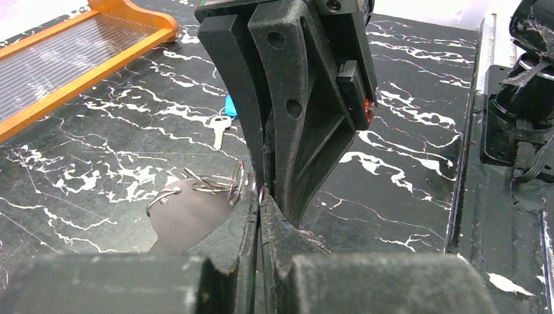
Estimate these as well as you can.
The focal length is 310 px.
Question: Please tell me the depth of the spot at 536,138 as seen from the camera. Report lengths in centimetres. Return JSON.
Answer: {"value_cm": 33.5}

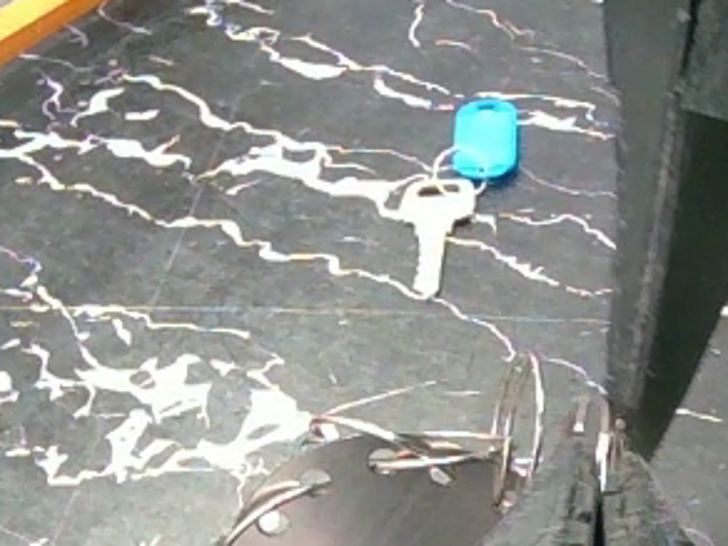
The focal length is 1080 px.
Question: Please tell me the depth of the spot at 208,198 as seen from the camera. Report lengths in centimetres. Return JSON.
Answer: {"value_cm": 38.6}

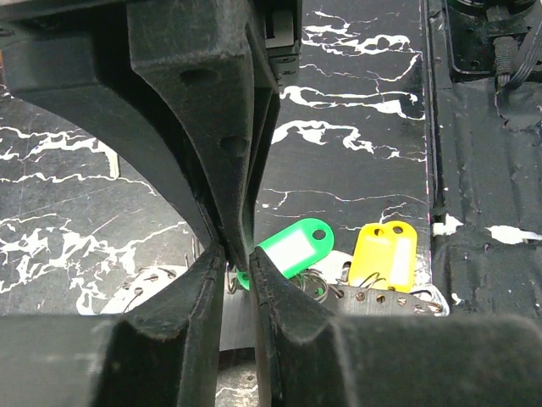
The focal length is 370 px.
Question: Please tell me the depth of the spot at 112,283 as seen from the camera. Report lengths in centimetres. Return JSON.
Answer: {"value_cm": 23.5}

